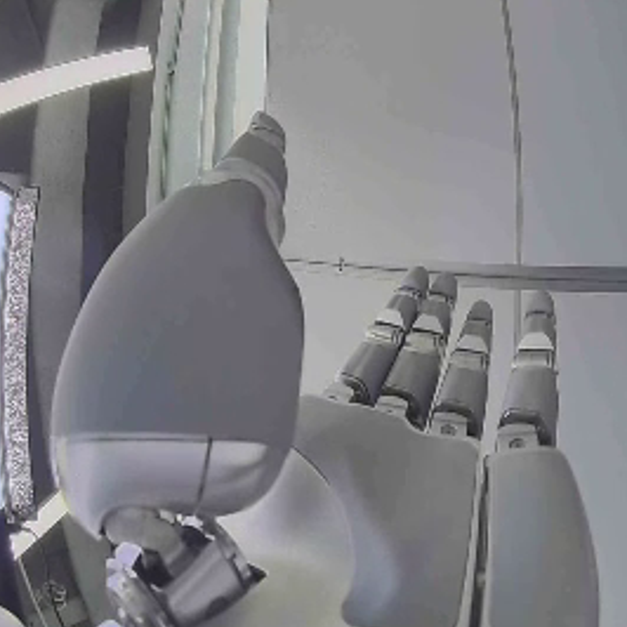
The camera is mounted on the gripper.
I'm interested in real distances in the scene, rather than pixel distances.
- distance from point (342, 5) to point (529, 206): 0.73 m.
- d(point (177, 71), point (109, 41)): 0.46 m.
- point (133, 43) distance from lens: 1.33 m.
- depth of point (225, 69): 1.46 m.
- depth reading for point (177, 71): 1.39 m.
